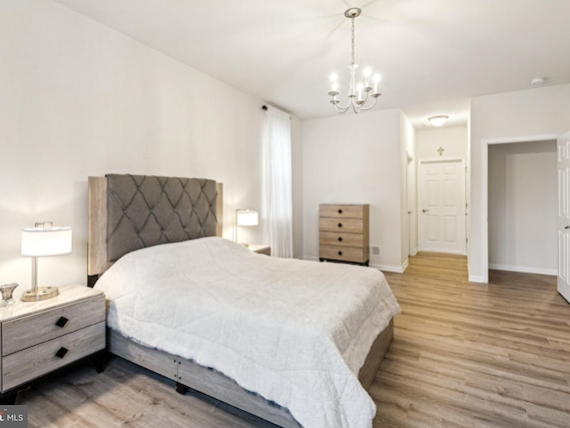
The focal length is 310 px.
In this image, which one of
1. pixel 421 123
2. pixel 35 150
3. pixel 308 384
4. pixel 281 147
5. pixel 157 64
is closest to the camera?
pixel 308 384

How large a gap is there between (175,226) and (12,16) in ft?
6.15

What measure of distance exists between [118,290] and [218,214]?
60.2 inches

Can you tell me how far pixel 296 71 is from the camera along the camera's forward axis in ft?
11.7

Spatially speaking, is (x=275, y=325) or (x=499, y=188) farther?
(x=499, y=188)

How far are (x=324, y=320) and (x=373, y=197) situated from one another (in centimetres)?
400

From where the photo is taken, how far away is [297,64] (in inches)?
134

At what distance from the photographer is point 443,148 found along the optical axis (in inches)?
262

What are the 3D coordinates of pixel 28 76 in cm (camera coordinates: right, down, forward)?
(-178, -95, 214)

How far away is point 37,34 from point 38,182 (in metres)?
1.05

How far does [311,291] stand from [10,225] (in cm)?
204

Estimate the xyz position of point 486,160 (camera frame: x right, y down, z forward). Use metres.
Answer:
(2.84, -0.75, 4.50)

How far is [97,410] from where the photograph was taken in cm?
181

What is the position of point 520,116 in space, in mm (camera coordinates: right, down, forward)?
(3197, -1321, 4343)

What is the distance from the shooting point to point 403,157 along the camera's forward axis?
532cm

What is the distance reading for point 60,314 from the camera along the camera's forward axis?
6.29 ft

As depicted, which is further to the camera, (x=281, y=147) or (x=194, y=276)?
(x=281, y=147)

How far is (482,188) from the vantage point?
452 centimetres

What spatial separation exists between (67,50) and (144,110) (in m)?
0.72

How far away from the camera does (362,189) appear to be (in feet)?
17.8

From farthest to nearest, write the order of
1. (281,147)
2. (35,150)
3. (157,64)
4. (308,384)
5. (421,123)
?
(421,123)
(281,147)
(157,64)
(35,150)
(308,384)

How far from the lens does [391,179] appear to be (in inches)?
203

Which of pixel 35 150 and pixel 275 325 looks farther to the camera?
pixel 35 150
